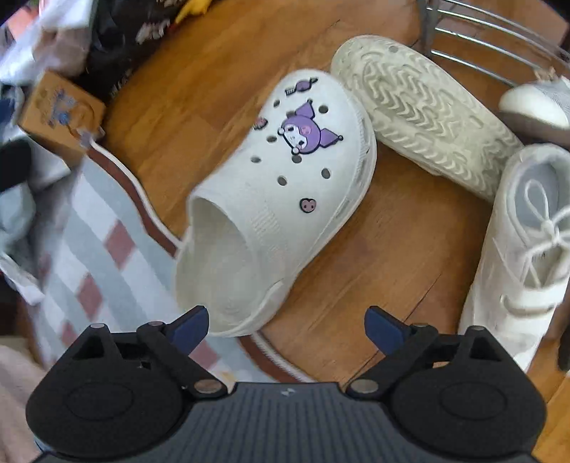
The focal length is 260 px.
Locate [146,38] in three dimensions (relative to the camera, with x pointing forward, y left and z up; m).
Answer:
(0.367, 0.274, 0.389)

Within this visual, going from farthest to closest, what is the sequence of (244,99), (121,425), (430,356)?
(244,99)
(430,356)
(121,425)

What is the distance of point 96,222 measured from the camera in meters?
0.344

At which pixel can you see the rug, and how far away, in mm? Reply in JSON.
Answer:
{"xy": [88, 228], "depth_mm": 345}

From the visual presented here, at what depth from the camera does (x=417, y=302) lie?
10.26 inches

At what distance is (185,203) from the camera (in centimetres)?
33.3

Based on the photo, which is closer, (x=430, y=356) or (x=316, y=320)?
(x=430, y=356)

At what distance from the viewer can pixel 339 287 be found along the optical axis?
0.280m

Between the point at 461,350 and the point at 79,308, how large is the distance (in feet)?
1.551

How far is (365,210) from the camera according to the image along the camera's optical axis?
0.982 ft

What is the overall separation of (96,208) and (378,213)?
1.375 feet

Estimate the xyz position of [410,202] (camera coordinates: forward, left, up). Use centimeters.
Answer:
(29.3, -15.2, 3.7)

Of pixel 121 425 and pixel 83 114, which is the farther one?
pixel 83 114

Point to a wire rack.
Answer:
(504, 30)

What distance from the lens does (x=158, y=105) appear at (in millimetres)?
401

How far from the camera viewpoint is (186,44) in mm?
452

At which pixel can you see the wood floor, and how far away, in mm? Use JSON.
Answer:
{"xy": [385, 285], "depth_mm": 273}

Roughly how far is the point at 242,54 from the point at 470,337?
0.521 metres

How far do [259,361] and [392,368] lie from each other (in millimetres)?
237

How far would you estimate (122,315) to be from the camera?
0.995ft
